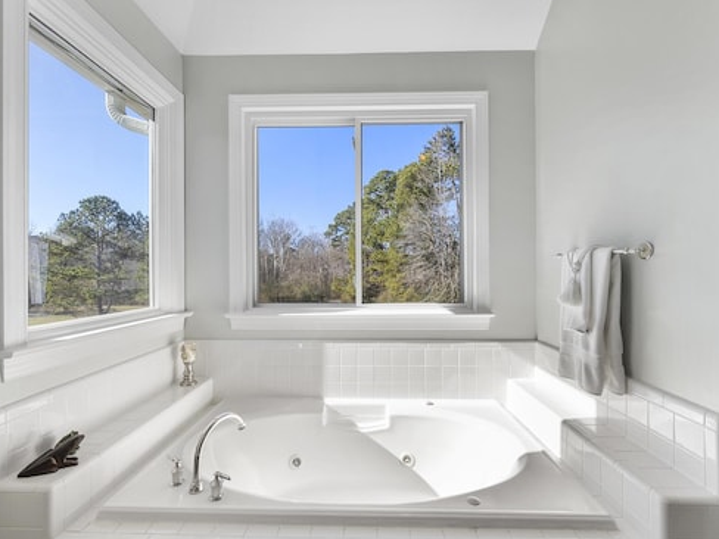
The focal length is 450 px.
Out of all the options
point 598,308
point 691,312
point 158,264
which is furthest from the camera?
point 158,264

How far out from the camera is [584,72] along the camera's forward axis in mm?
1793

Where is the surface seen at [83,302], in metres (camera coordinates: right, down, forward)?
(-1.03, 0.12, 1.69)

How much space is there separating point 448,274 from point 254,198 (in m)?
1.15

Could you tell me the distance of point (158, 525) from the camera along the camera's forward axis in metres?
1.26

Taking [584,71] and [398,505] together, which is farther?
[584,71]

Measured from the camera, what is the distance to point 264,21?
220 centimetres

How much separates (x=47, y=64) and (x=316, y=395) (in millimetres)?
1781

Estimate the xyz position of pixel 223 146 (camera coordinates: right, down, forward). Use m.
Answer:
(-0.72, -0.65, 2.38)

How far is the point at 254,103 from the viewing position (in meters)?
2.36

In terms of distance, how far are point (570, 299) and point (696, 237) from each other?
0.48 meters

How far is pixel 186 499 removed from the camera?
134 centimetres

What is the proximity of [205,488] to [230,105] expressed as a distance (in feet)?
5.97

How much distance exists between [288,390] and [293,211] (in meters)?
0.97

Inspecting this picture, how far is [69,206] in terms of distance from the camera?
5.30 ft

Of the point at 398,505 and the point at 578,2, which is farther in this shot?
the point at 578,2

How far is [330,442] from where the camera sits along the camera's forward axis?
212 centimetres

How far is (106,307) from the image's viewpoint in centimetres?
185

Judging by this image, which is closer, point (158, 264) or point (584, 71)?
point (584, 71)

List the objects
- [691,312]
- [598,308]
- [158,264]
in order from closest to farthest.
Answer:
1. [691,312]
2. [598,308]
3. [158,264]

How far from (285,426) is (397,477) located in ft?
1.86

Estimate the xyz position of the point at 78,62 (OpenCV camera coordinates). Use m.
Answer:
(-1.02, -0.75, 1.64)

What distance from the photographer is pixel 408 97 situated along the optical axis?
2.33 meters
